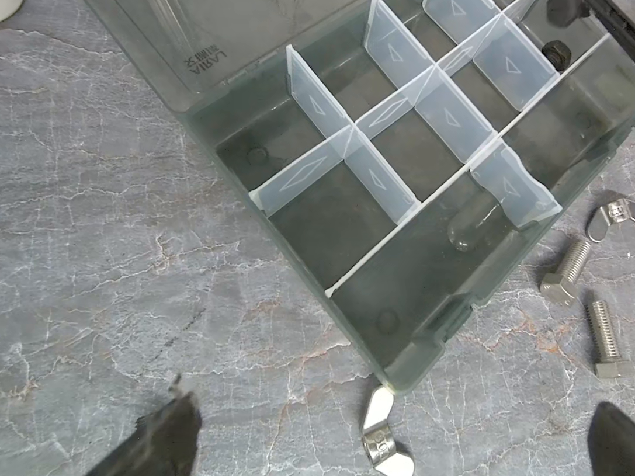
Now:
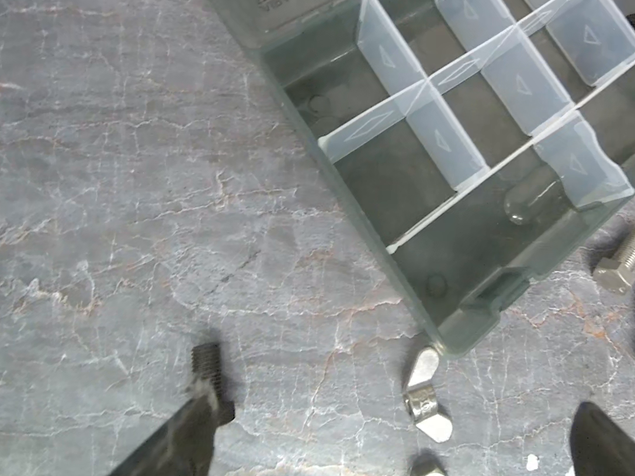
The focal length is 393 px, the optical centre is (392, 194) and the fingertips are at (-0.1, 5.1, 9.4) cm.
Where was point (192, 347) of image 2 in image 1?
[137, 418]
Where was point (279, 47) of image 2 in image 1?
[208, 107]
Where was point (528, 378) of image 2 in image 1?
[487, 403]
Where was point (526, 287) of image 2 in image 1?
[469, 312]
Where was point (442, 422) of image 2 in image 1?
[403, 461]
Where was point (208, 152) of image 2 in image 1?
[146, 215]
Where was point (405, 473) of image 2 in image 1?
out of view
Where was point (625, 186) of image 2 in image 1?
[553, 203]
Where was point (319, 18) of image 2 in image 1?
[246, 77]
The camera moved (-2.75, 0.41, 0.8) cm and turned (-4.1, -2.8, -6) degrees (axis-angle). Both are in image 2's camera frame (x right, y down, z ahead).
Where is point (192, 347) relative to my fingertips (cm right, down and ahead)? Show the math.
In image 1: (137, 418)
Lens distortion: small
Without the rotation = (137, 418) rotated by (4.1, 2.8, 6) degrees = (153, 351)
Shift in x = 153 - 192 = -39 px
Pixels from centre = 153 - 392 = -239 px
Depth = (focal length * move right - pixels from centre * move ahead) / shift = (393 * (-2.75) - (-239) * 0.8) / (-39) = (-1080.75 - (-191.2)) / (-39) = -889.55 / (-39) = 22.8 cm
Right of the camera ~ -11.7 cm
Down from the camera ~ 8.3 cm
From the fingertips = (right, down, depth) - fingertips = (-11.7, 8.3, 22.8) - (-0.1, 5.1, 9.4) = (-11.6, 3.2, 13.4) cm
Would closing now pinch that exact spot? no
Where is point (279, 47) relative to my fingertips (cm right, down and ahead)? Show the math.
In image 1: (208, 107)
Lens distortion: small
Without the rotation = (208, 107) rotated by (4.1, 2.8, 6) degrees = (239, 61)
Shift in x = 239 - 279 = -40 px
Pixels from centre = 239 - 392 = -153 px
Depth = (focal length * move right - pixels from centre * move ahead) / shift = (393 * (-2.75) - (-153) * 0.8) / (-40) = (-1080.75 - (-122.4)) / (-40) = -958.35 / (-40) = 24.0 cm
Right of the camera ~ -6.9 cm
Down from the camera ~ -8.4 cm
From the fingertips = (right, down, depth) - fingertips = (-6.9, -8.4, 24.0) - (-0.1, 5.1, 9.4) = (-6.8, -13.5, 14.6) cm
Would closing now pinch that exact spot? no
